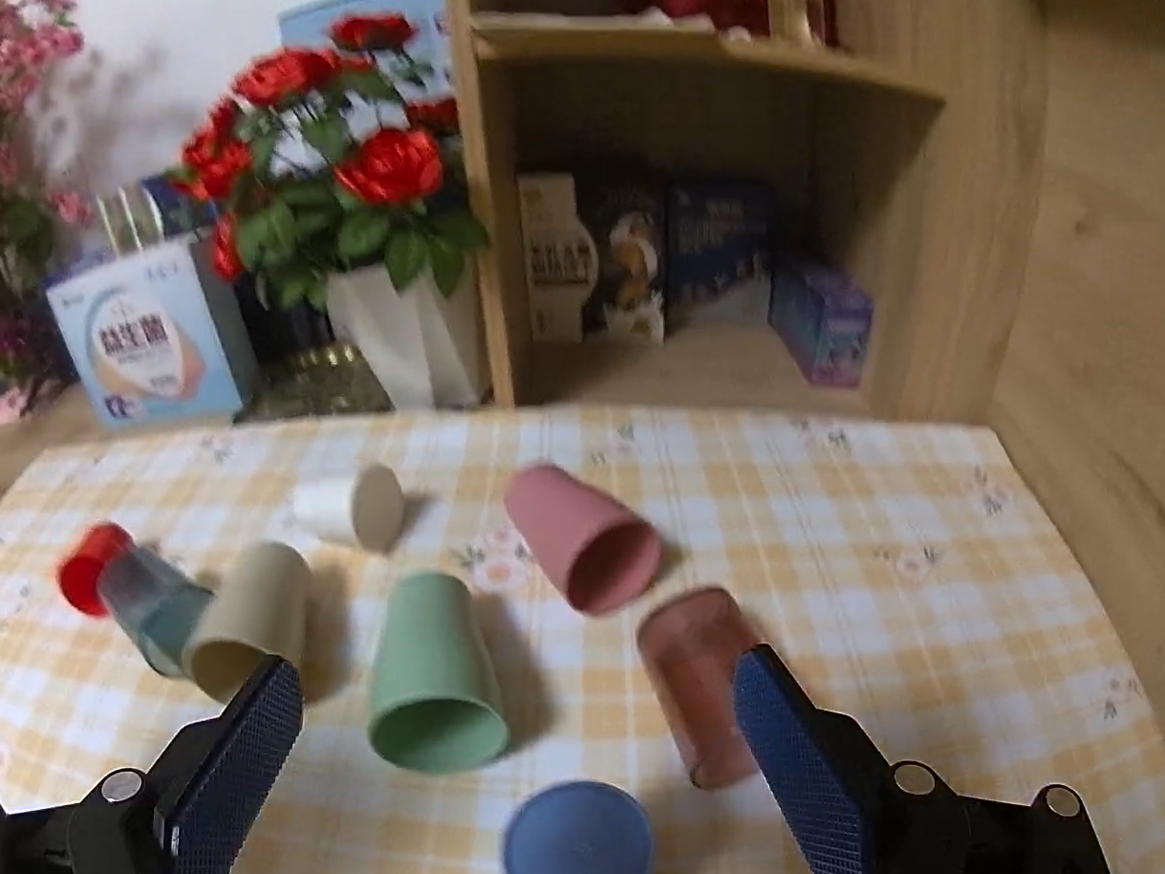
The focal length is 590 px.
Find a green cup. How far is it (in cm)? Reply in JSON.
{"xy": [437, 676], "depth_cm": 27.6}
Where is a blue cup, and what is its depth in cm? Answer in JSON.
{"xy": [580, 867], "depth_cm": 17.0}
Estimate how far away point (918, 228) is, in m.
0.42
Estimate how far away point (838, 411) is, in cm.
58.2
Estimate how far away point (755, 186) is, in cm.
64.1
